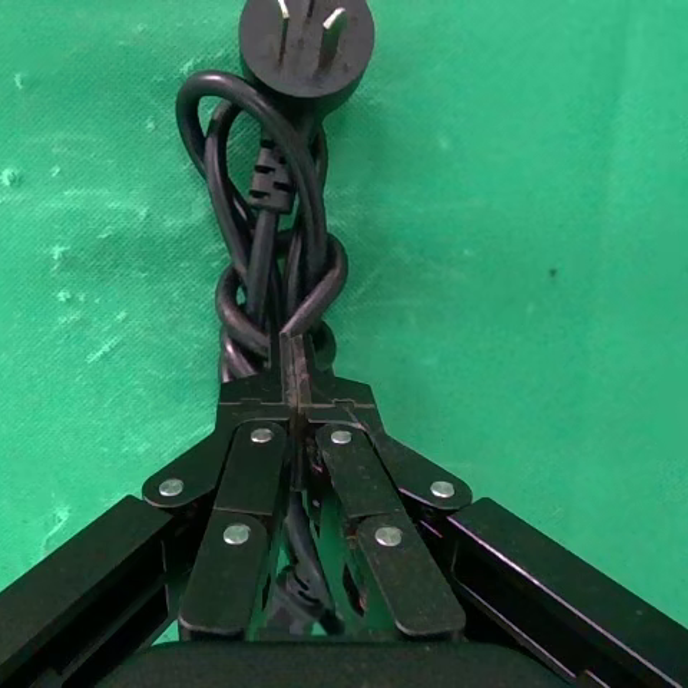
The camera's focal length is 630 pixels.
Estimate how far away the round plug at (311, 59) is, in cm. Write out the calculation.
Real span: about 3.0 cm
Edges: (242, 59), (369, 59)
Span in pixels = 369 - 242 = 127 px
Depth = focal length * real span / span in pixels = 630 * 3.0 / 127 = 14.9 cm
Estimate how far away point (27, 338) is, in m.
0.211
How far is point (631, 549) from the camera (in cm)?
22.1
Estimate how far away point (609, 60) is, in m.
0.190
